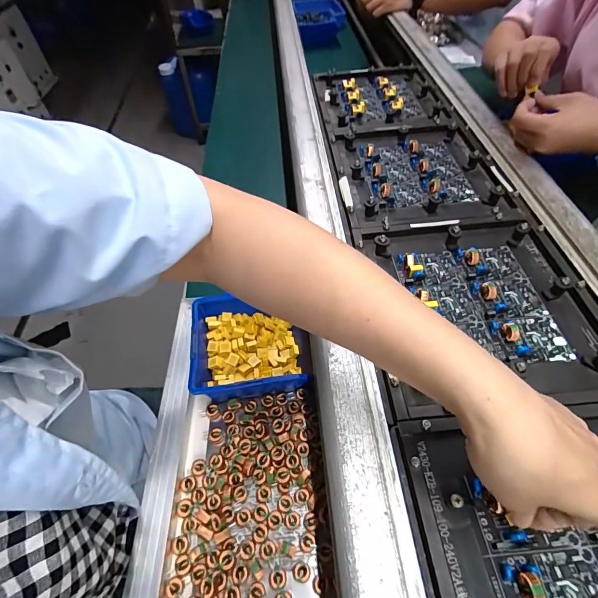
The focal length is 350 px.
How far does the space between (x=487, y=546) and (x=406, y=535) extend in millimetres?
53

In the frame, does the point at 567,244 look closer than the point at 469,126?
Yes

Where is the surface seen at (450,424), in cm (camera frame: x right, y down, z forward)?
(11.5, 9.5, 26.5)

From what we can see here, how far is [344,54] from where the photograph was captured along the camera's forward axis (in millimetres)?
1031

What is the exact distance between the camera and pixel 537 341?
1.026 feet

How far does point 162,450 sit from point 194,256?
0.242 meters

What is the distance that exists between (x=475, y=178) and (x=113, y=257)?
18.34 inches

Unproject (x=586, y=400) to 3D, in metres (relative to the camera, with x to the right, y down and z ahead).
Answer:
(0.224, 0.079, 0.273)

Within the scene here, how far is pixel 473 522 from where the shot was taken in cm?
23.6

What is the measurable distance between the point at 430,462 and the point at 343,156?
41.0cm

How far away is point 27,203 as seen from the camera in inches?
5.57

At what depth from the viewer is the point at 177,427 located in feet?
1.235

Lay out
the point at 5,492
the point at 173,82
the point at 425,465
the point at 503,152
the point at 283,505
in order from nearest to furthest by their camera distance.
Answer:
1. the point at 5,492
2. the point at 425,465
3. the point at 283,505
4. the point at 503,152
5. the point at 173,82

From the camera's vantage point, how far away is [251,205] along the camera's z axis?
21.3 cm

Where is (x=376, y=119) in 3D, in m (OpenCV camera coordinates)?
(0.127, -0.293, 0.572)

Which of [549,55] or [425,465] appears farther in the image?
[549,55]

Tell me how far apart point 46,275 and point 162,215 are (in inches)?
2.33

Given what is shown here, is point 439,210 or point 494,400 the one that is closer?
point 494,400

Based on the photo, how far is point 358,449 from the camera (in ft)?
0.840

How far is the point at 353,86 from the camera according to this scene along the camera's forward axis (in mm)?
623

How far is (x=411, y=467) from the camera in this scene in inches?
9.84

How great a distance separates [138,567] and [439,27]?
4.234 ft

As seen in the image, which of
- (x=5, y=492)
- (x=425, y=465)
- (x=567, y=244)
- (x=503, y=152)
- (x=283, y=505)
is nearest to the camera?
(x=5, y=492)
